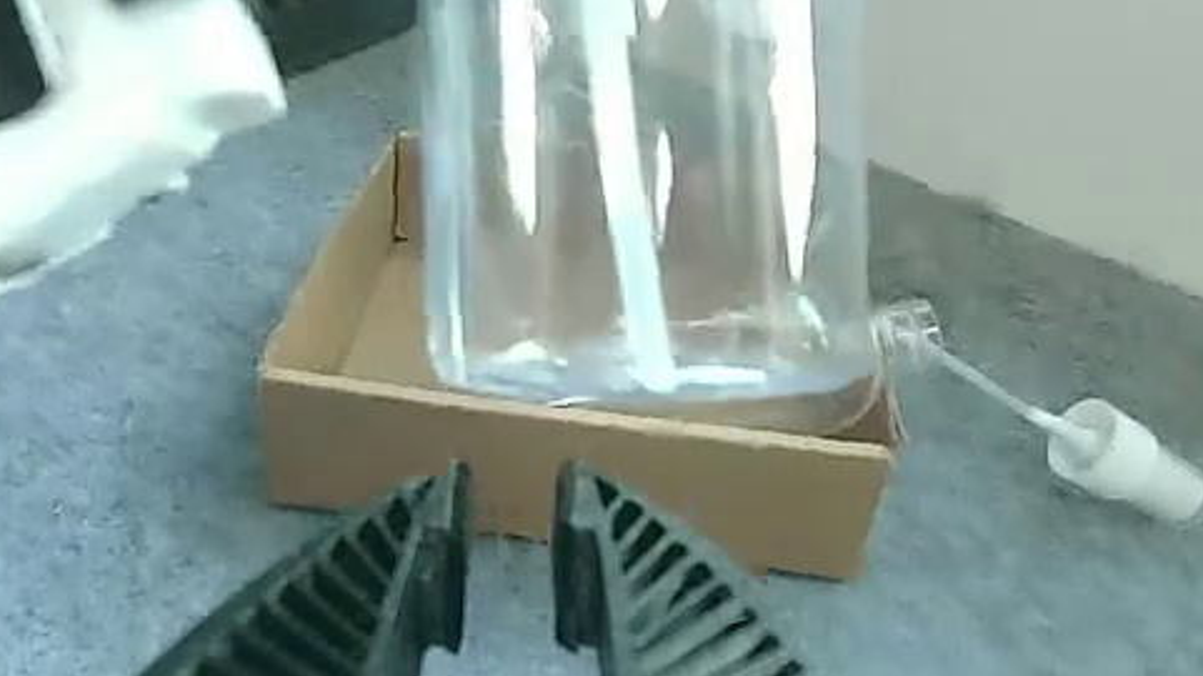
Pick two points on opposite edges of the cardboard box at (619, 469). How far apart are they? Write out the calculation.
Real span ≈ 15.3 cm
Edge pixels: (297, 294), (813, 574)
Apparent span = sqrt((813 - 297)^2 + (574 - 294)^2) = 587 px
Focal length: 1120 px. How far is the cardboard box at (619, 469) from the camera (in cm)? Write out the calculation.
Distance from the camera = focal length * real span / apparent span = 1120 * 15.3 / 587 = 29.2 cm
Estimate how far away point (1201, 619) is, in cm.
28.5
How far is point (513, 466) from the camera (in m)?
0.27
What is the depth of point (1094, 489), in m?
0.30
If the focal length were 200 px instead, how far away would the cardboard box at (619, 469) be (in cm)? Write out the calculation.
Distance from the camera = focal length * real span / apparent span = 200 * 15.3 / 587 = 5.2 cm
